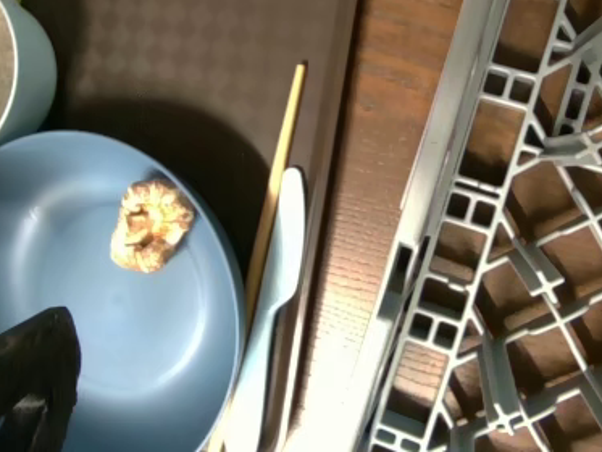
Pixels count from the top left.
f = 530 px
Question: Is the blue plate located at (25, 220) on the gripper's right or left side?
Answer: Left.

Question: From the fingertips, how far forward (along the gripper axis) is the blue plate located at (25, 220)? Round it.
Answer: Approx. 21 cm.

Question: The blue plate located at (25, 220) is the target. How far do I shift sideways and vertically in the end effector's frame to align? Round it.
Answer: 21 cm left, 10 cm down.

